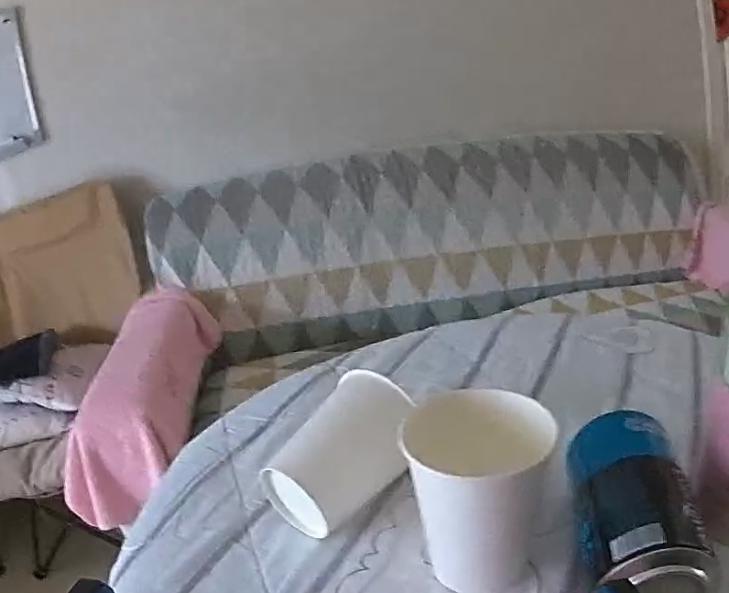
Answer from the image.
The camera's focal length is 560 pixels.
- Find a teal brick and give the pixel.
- No teal brick in view, so I can't say.
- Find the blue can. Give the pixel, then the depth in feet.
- 638,500, 0.7 feet
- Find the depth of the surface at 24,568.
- About 4.0 feet
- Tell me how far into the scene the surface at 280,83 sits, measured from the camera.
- About 4.7 feet
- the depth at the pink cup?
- I don't see any pink cup in this image.
